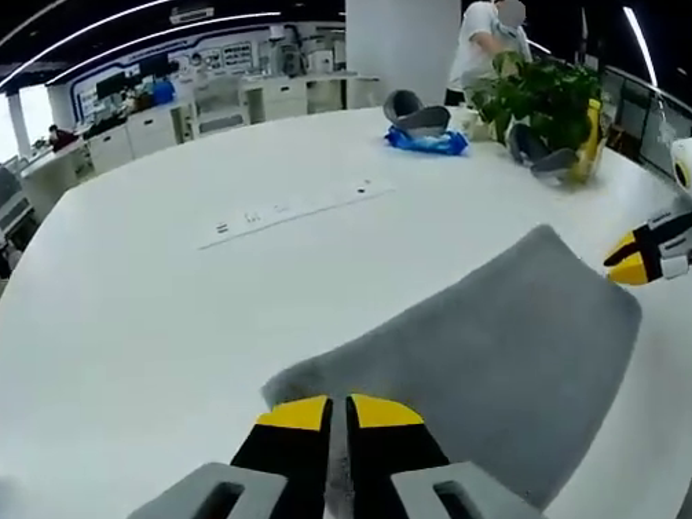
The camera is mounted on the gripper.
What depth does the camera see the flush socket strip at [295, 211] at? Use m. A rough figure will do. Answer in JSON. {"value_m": 0.38}
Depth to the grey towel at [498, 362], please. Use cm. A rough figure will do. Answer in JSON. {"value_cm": 19}
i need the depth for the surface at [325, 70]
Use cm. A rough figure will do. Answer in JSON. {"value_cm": 299}
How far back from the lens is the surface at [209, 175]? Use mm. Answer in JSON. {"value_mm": 499}
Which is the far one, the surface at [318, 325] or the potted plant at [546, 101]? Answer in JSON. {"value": "potted plant at [546, 101]"}
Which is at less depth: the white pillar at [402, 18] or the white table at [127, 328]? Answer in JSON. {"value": "white table"}
